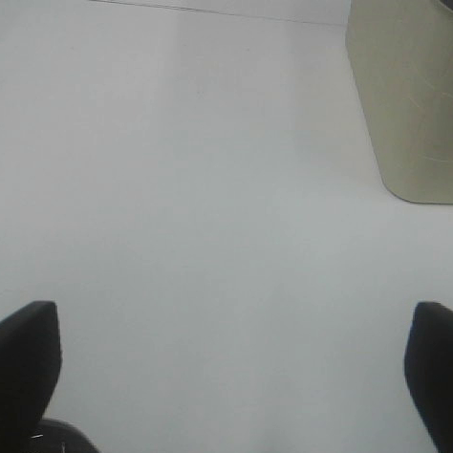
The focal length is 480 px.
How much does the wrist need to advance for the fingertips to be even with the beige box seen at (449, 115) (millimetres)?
278 mm
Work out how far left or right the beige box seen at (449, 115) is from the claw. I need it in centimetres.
right: 17.6 cm
